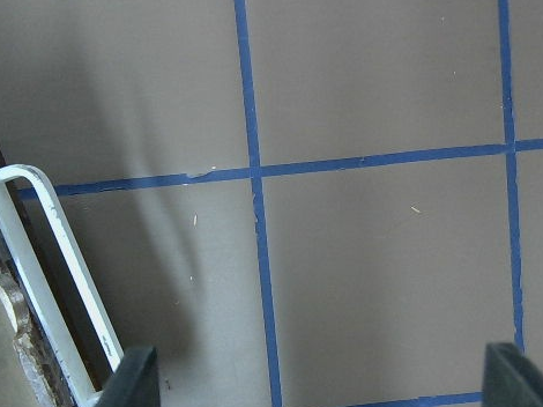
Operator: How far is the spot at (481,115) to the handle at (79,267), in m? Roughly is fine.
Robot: They're about 0.37 m apart.
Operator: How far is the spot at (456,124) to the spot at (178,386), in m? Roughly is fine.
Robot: They're about 0.36 m apart.
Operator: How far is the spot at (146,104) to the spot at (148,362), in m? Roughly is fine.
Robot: They're about 0.39 m apart.
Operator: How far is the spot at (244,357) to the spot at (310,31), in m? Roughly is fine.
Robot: They're about 0.31 m apart.
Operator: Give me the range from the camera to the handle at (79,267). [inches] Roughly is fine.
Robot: The camera is 14 in from the handle at (79,267).
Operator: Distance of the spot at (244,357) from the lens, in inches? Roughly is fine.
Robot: 20 in or so.
